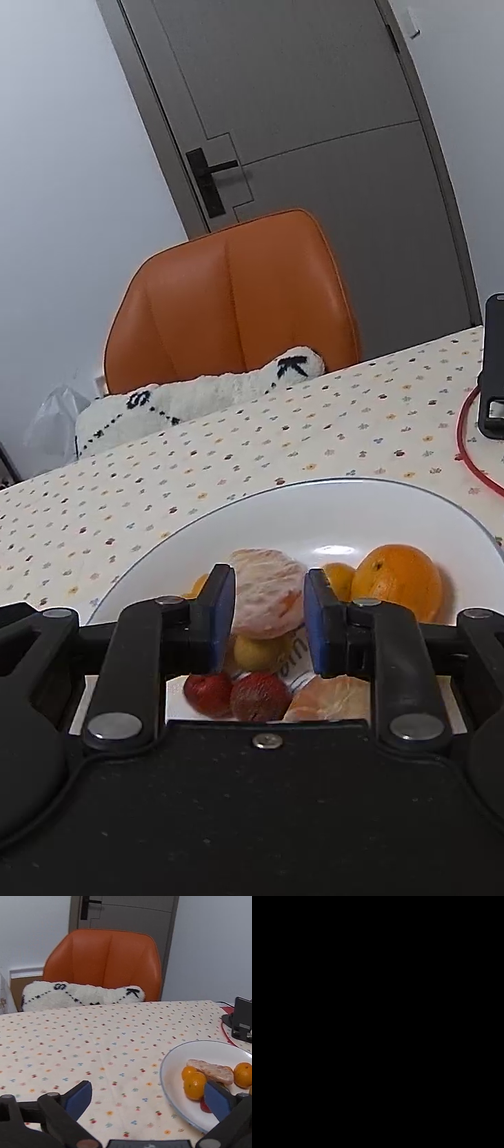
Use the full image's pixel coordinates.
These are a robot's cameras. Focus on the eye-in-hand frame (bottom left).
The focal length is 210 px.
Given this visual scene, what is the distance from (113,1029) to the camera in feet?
1.416

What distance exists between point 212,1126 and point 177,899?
5.871 ft

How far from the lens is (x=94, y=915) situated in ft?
4.759

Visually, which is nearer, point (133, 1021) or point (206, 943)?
point (133, 1021)

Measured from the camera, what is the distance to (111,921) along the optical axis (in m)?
1.514

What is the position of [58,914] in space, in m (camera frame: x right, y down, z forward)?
(-0.526, -0.809, 1.382)

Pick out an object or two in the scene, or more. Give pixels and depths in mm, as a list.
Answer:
- dotted table (67, 1043): 378 mm

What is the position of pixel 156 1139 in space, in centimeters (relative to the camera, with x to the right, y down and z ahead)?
(3.4, 14.1, 22.1)

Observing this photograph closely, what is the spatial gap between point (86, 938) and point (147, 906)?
100.0 centimetres

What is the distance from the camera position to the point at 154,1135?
0.227 m

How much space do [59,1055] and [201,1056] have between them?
243 mm

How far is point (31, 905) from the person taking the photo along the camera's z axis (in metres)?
1.277

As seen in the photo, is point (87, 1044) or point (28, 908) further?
point (28, 908)

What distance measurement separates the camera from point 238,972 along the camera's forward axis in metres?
1.044

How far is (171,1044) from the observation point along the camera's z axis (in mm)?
395

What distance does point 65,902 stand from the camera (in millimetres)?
1346

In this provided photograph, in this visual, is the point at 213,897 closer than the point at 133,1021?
No

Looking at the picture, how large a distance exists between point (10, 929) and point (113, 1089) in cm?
156.7
